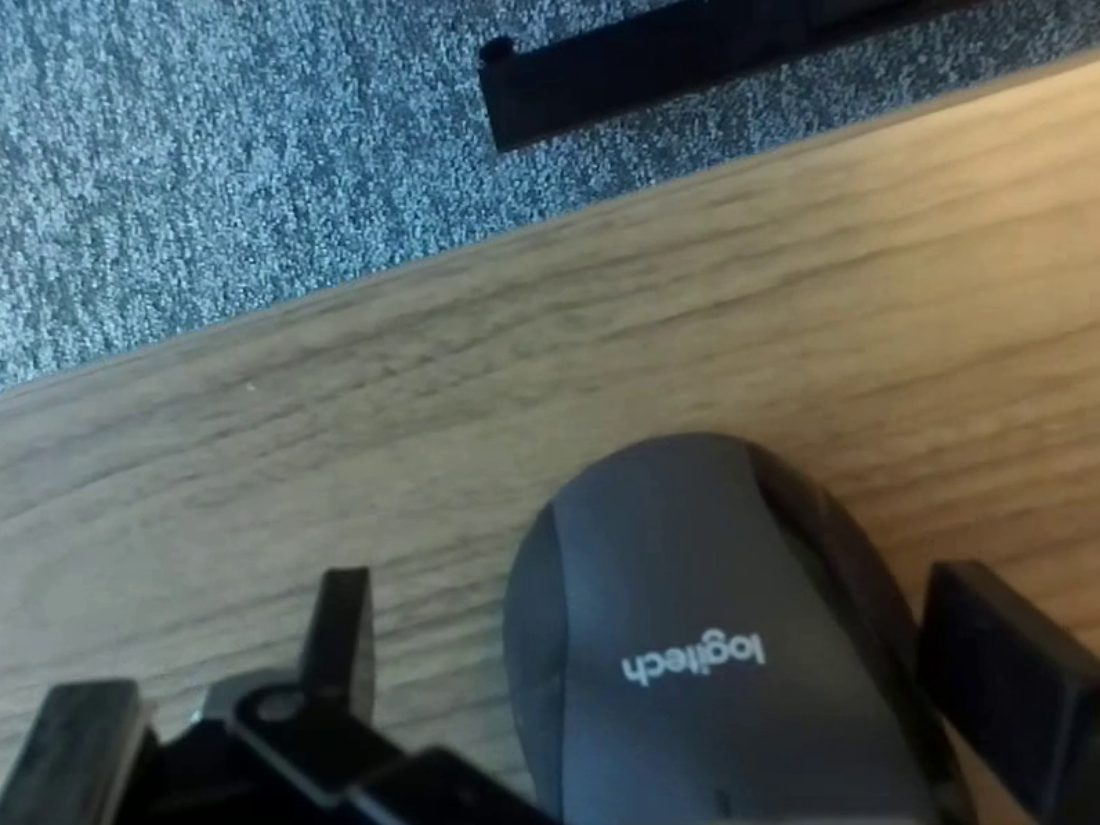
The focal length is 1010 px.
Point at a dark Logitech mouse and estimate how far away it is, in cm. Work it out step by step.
Pixel: (712, 633)
Edge pixels: (503, 633), (915, 633)
Size in the image = 915 - 503 = 412 px
Real size: about 6.5 cm
Depth = focal length * real size / size in the image = 1010 * 6.5 / 412 = 15.9 cm
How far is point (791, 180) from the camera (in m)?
0.175
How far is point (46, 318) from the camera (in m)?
1.017
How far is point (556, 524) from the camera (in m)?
0.170
